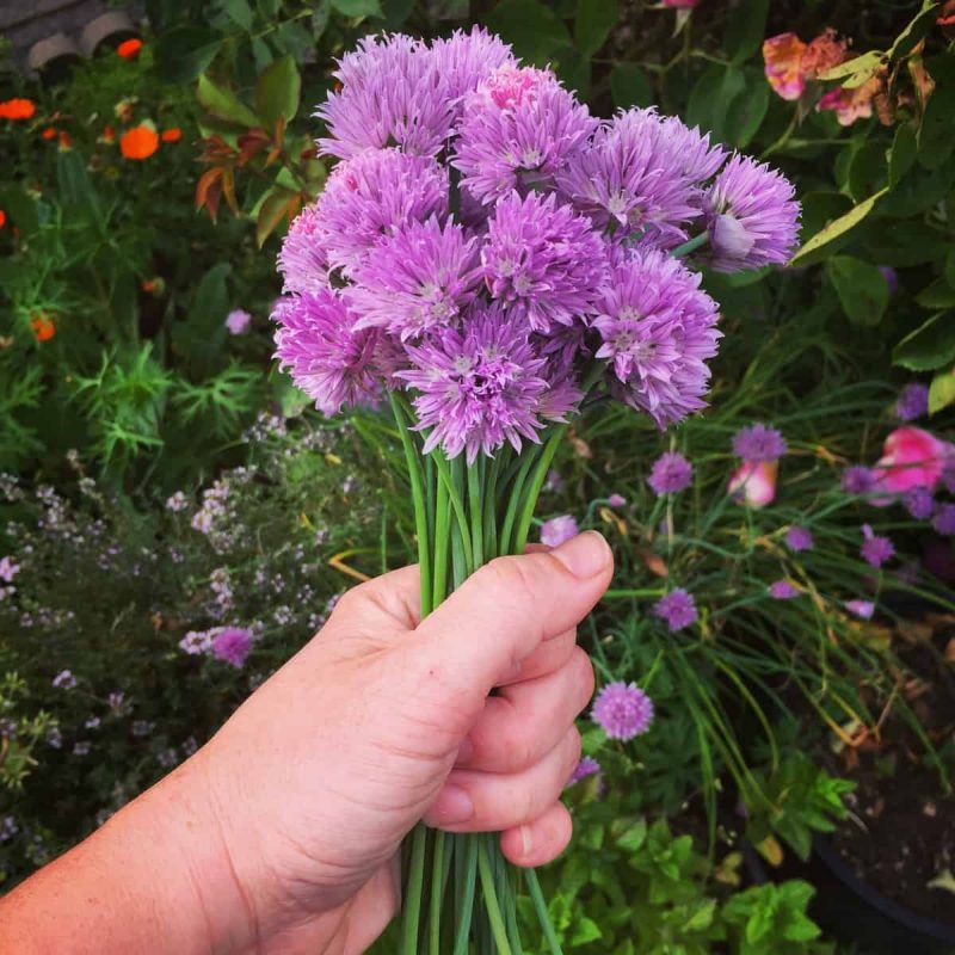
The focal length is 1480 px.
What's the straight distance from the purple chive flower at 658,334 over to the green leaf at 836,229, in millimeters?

148 millimeters.

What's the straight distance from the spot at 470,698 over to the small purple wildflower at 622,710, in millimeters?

175 millimeters.

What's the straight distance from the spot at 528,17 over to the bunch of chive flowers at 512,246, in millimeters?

265 millimeters.

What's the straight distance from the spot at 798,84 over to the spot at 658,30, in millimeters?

199 millimeters.

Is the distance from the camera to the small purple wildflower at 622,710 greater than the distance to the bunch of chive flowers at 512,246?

Yep.

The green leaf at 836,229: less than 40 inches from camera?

Yep.

